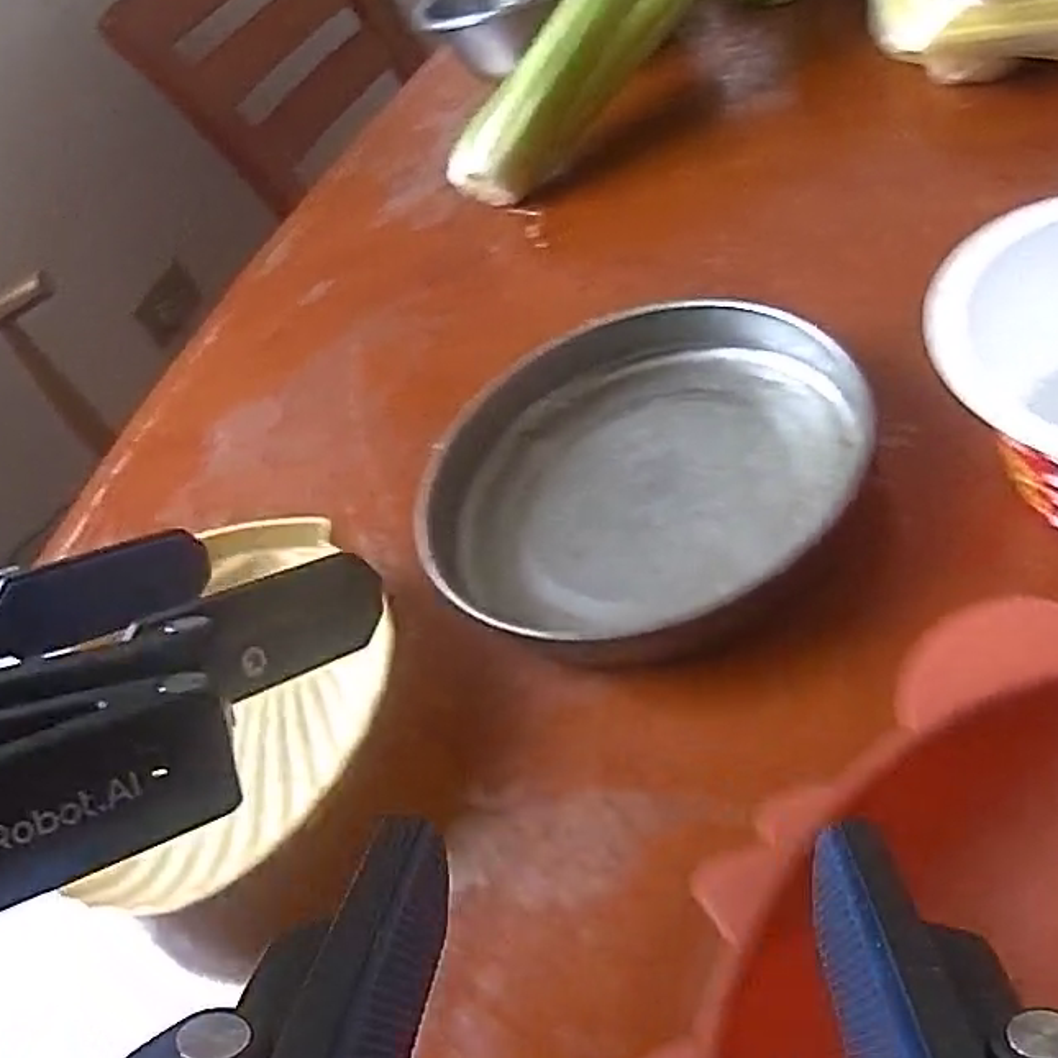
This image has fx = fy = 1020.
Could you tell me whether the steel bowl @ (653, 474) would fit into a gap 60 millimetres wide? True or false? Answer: False.
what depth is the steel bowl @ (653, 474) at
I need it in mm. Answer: 313 millimetres.
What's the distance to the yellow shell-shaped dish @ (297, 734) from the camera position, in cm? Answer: 28.7 centimetres.
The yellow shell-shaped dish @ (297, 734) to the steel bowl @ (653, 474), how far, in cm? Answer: 13.4 centimetres.
